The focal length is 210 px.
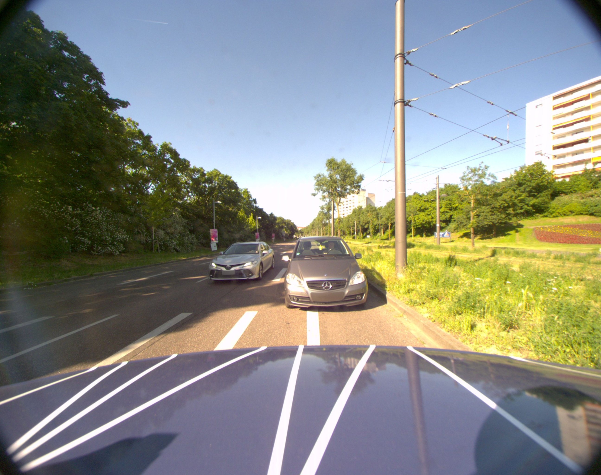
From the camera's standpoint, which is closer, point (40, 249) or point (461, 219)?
point (40, 249)

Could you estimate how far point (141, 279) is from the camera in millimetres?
9665

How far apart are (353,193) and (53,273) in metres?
18.7

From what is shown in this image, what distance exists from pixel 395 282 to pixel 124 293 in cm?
868

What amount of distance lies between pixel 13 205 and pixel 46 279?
18.9 ft

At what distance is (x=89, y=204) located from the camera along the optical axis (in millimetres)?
16162

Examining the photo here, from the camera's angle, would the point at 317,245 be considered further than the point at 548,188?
No

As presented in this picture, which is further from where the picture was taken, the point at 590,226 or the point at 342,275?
the point at 590,226

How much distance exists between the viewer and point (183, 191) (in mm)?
29353

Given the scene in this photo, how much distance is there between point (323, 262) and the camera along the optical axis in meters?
4.87

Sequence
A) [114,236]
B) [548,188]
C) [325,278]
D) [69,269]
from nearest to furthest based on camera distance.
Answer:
[325,278]
[69,269]
[114,236]
[548,188]

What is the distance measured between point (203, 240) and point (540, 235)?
47.4 meters

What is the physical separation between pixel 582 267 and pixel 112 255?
89.1 ft

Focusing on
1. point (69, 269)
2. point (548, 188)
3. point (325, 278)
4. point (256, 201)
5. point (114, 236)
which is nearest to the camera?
point (325, 278)

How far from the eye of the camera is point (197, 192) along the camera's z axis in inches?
1057

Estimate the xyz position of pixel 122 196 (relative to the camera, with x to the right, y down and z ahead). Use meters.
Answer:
(-16.30, -3.93, 19.22)

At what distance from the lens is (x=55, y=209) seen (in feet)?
41.5

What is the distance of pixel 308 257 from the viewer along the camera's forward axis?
6125mm

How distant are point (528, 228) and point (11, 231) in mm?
56307

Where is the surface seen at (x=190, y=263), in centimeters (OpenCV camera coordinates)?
(-825, 178, 1571)

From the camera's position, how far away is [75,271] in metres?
11.4

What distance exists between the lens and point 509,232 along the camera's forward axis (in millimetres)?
34440

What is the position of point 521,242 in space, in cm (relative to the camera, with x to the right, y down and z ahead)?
(3127, 41, 3004)
